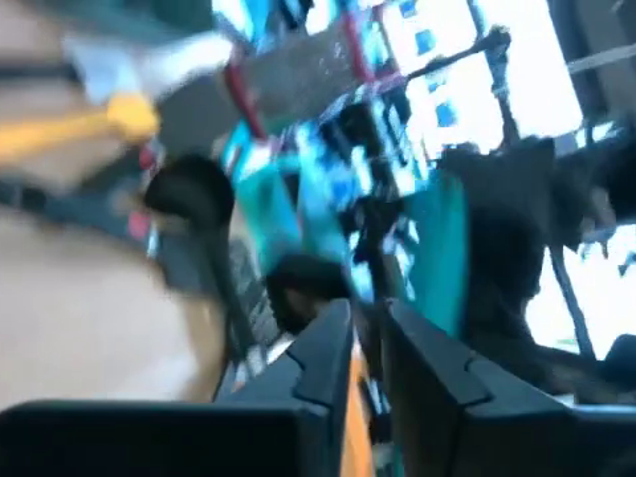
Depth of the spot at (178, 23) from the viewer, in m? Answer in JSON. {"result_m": 0.462}
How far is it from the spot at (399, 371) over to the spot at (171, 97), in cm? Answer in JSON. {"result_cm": 44.2}
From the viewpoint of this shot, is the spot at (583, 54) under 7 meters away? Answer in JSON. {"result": true}
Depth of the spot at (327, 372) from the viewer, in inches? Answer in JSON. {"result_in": 2.6}
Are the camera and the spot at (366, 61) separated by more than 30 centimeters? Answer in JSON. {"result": true}
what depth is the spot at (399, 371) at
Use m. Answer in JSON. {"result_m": 0.084}
